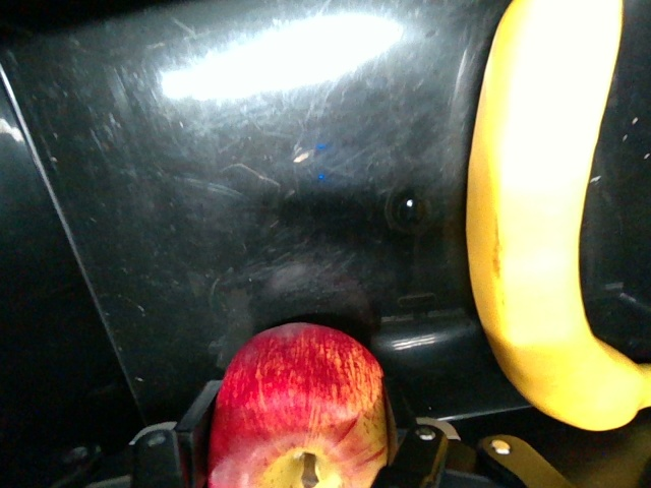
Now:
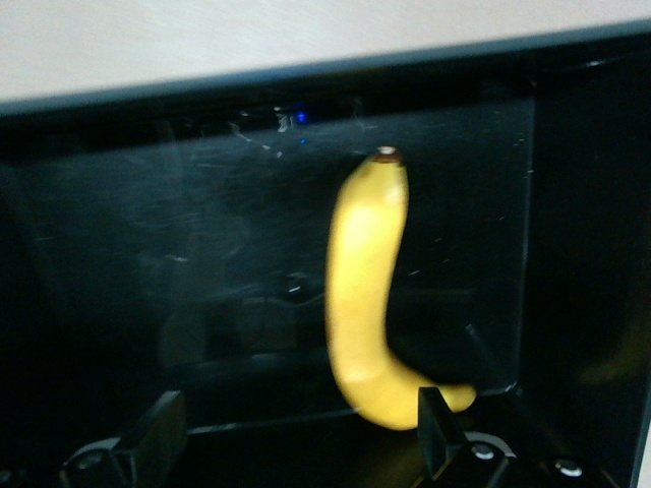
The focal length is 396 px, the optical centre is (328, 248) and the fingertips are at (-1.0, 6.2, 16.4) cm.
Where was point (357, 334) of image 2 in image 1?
[544, 259]
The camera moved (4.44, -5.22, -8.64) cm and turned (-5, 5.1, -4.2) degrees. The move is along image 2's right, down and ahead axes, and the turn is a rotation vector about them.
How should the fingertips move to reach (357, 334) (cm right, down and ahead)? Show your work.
Match in image 1: (544, 259)
Lens distortion: small
Corrected for the turn = (544, 259) rotated by (5, -5.1, 4.2) degrees = (500, 239)
Parallax in x = 500 - 357 = 143 px
Pixels from centre = 500 - 328 = 172 px
Depth = (focal length × move right - pixels from centre × move ahead) / parallax = (396 × 4.44 - 172 × (-8.64)) / 143 = (1758.24 - (-1486.08)) / 143 = 3244.32 / 143 = 22.7 cm
Right of the camera = (x - centre x) × depth / focal length = (357 - 328) × 22.7 / 396 = 1.7 cm
Down from the camera = (y - centre y) × depth / focal length = (334 - 248) × 22.7 / 396 = 4.9 cm
From the fingertips = (right, down, depth) - fingertips = (1.7, 4.9, 22.7) - (-1.0, 6.2, 16.4) = (2.7, -1.3, 6.3) cm
Between the fingers? no
